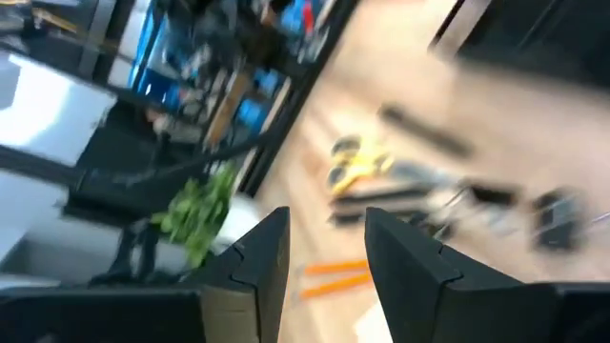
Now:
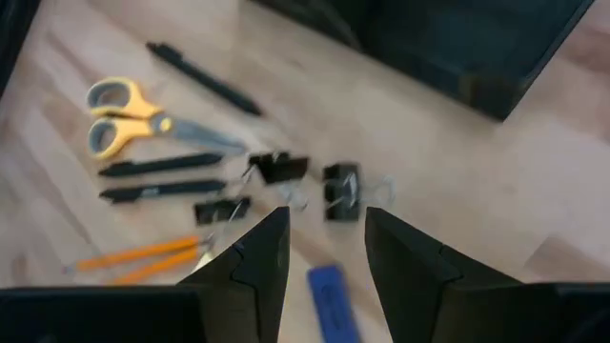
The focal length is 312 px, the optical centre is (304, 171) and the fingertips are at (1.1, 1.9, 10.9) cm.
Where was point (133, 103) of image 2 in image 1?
[361, 152]
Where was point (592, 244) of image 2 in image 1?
out of view
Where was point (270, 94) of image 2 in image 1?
[483, 139]
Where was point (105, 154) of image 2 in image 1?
[335, 190]
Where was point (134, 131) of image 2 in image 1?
[360, 172]
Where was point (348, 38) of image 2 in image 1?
[572, 74]
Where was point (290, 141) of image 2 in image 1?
[500, 176]
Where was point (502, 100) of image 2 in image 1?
out of view
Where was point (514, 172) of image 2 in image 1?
out of view
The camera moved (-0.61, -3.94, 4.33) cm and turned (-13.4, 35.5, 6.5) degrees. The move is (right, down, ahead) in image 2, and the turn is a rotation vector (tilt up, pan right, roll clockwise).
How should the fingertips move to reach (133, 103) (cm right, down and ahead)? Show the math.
Same point in image 1: (361, 152)
Lens distortion: small
Corrected for the turn = (361, 152) rotated by (13.4, -35.5, -6.5) degrees = (147, 74)
Parallax in y = 74 - 103 = -29 px
Pixels from centre = 74 - 171 = -97 px
Depth = (focal length × move down - pixels from centre × move ahead) / parallax = (312 × (-3.94) - (-97) × 4.33) / (-29) = (-1229.28 - (-420.01)) / (-29) = -809.27 / (-29) = 27.9 cm
Right of the camera = (x - centre x) × depth / focal length = (133 - 304) × 27.9 / 312 = -15.3 cm
Down from the camera = (y - centre y) × depth / focal length = (103 - 171) × 27.9 / 312 = -6.1 cm
From the fingertips = (right, down, depth) - fingertips = (-15.3, -6.1, 27.9) - (1.1, 1.9, 10.9) = (-16.4, -8.0, 17.0) cm
Is that point where the fingertips would close? no
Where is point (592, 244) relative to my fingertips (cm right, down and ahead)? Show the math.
Same point in image 1: out of view, so can't triangulate
Depth by eye ≈ 13.0 cm
Right of the camera ≈ 12.2 cm
Down from the camera ≈ 3.1 cm
From the fingertips = (right, down, depth) - fingertips = (12.2, 3.1, 13.0) - (1.1, 1.9, 10.9) = (11.1, 1.2, 2.1) cm
Is that point where the fingertips would close? no
